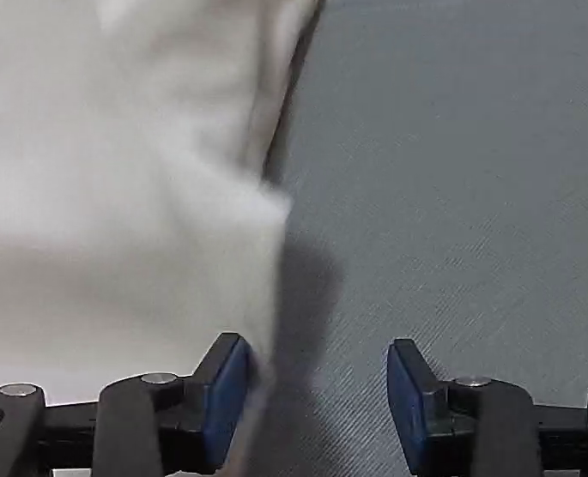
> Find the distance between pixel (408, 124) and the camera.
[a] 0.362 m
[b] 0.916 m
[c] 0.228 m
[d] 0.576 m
[c] 0.228 m
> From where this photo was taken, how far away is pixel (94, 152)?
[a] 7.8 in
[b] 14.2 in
[a] 7.8 in
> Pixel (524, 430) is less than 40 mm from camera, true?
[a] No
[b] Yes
[a] No
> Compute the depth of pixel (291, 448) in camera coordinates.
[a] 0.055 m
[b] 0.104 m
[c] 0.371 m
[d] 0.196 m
[d] 0.196 m
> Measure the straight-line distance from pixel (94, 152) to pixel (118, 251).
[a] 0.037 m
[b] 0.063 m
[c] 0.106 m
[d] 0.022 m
[a] 0.037 m
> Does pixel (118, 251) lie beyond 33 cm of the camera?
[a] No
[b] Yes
[a] No
